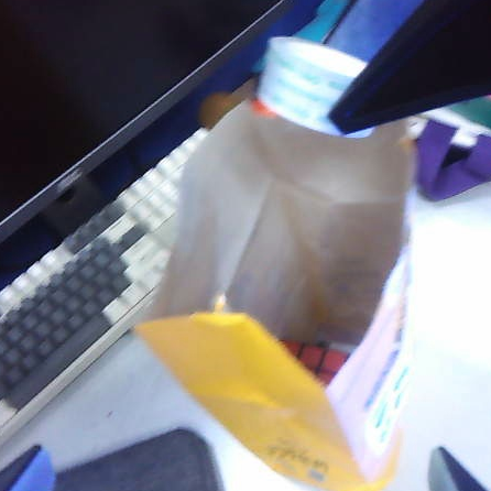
Measure the sideways offset of the red-squared puzzle cube located at 314,357 from the jaws.
Answer: 3.1 centimeters right.
How far must you still advance to be level with the red-squared puzzle cube located at 314,357?
Answer: 26.1 centimeters.
